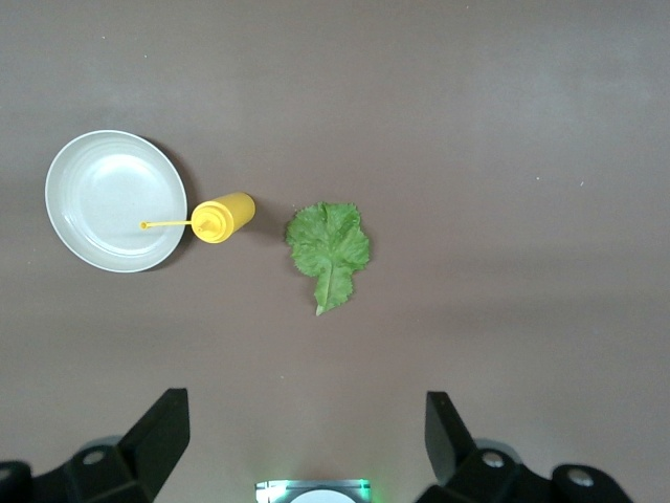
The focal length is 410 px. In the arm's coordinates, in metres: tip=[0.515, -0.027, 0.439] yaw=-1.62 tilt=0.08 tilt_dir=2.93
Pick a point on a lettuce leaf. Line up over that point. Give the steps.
Lettuce leaf: at (330, 246)
Spot straight below the gripper: (330, 238)
Gap right in the picture: about 0.000 m
Gap up in the picture: about -0.011 m
Picture right, in the arm's axes = (cos(yaw), sin(yaw)) = (cos(-1.62), sin(-1.62)) = (-0.049, -0.999)
Picture up, in the arm's axes = (-sin(yaw), cos(yaw)) = (0.999, -0.049)
Move = gap right * picture right + gap up * picture up = 0.000 * (-0.049, -0.999) + (-0.011) * (0.999, -0.049) = (-0.011, 0.001) m
Goal = tip + move = (0.515, -0.027) + (-0.011, 0.001) = (0.504, -0.026) m
Length of the move = sqrt((-0.011)^2 + 0.001^2) = 0.011 m
Lined up to begin with (within 0.02 m)? 0.011 < 0.02, so yes
